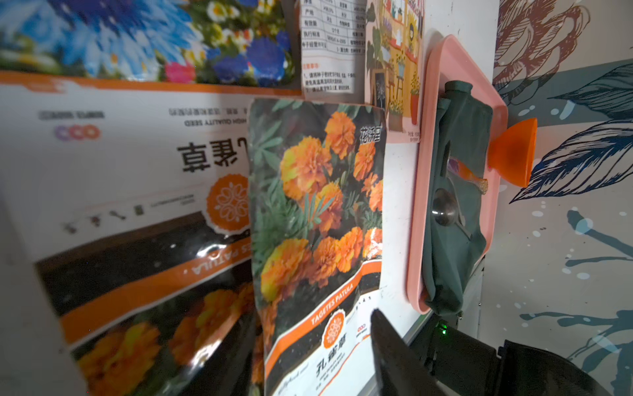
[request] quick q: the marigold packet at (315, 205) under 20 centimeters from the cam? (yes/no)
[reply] Yes.
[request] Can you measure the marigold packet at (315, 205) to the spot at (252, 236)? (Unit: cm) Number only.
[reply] 3
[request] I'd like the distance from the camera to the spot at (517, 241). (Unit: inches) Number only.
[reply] 18
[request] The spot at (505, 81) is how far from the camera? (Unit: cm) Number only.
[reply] 44
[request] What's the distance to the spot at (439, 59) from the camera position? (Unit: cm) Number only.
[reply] 20
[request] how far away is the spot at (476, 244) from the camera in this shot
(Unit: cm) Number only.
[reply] 38
